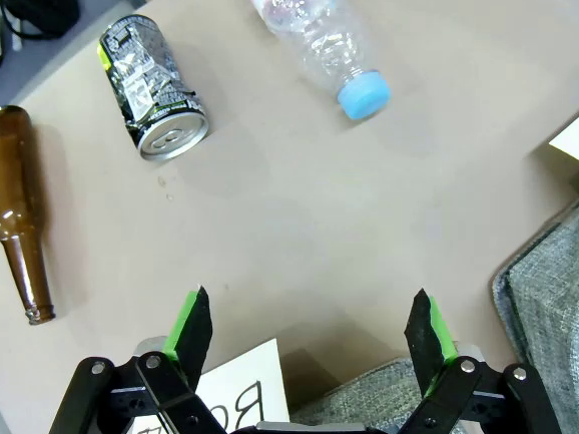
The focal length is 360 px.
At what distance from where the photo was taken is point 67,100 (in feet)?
0.93

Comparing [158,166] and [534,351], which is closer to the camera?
[534,351]

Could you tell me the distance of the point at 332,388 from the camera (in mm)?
227

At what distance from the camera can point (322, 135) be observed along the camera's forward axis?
24.9 cm

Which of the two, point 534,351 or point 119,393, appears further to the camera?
point 534,351

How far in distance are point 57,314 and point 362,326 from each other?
0.25 meters

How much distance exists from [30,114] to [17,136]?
0.05 m

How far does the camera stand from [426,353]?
0.371 ft

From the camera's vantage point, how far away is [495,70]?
0.783 ft

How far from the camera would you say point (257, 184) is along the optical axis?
0.25 metres

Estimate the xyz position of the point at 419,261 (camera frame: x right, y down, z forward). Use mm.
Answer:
(87, 29, 230)

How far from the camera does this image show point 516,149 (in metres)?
0.23

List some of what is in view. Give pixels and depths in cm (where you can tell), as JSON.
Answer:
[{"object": "silver can", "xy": [153, 88], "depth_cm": 22.0}, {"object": "clear plastic bottle", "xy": [322, 38]}, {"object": "table", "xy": [292, 198], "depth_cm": 24.6}, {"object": "brown bottle", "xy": [14, 203], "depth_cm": 24.3}]

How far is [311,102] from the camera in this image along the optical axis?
0.25 meters

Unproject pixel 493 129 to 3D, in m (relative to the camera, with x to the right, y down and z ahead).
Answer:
(0.151, -0.065, 0.234)

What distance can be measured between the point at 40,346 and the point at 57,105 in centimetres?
22.4

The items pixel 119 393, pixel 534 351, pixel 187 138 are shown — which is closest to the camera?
pixel 119 393
